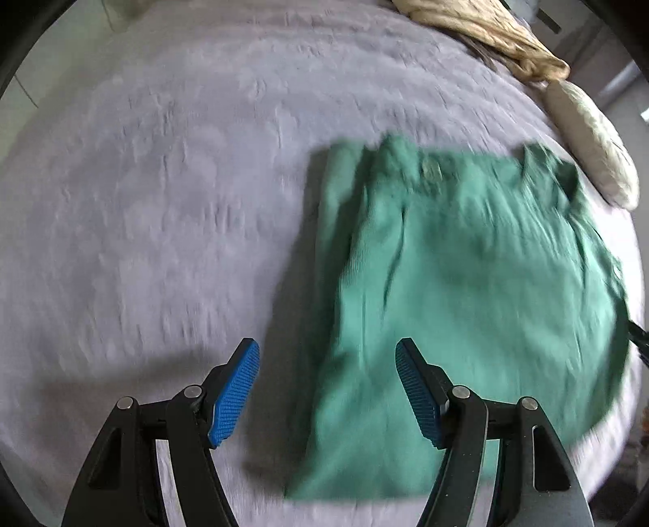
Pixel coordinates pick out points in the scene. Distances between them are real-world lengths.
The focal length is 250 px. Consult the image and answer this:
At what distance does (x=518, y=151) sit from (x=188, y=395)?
1.224 feet

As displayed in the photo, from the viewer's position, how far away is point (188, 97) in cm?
16.4

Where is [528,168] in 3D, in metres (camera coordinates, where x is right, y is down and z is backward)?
(0.231, -0.126, -0.197)

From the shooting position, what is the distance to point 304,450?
0.134 meters

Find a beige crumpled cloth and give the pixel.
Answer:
(486,36)

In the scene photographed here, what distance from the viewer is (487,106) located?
22.6 cm

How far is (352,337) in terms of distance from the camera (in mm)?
137

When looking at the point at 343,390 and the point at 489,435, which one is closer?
the point at 489,435

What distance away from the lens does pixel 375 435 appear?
0.434 ft

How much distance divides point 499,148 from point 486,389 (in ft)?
0.818

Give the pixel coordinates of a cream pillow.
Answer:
(592, 142)

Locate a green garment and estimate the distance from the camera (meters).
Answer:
(466, 276), 0.170 meters

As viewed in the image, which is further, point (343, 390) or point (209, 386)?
point (343, 390)

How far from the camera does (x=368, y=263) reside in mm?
147

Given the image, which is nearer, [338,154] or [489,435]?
[489,435]

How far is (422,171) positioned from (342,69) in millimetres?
152

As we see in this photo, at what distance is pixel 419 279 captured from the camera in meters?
0.164

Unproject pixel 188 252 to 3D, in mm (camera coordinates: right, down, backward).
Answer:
(-90, -17, -144)

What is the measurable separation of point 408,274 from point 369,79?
21.0cm

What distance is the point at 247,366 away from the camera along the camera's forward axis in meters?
0.097

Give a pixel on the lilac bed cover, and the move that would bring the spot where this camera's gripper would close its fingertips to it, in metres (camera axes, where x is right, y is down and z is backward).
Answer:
(162, 202), offset (-0.118, -0.089, -0.015)
